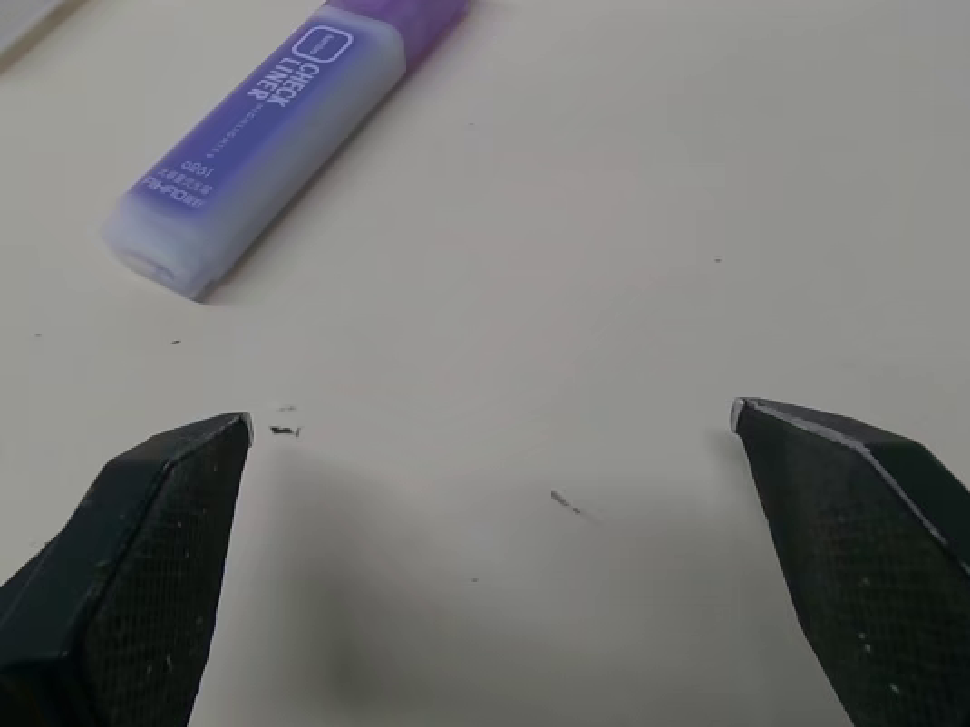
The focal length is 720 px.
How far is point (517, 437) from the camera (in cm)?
12.5
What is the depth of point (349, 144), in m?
0.17
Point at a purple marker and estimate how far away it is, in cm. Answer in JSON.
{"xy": [207, 200], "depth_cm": 14.2}
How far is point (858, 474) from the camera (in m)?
0.07
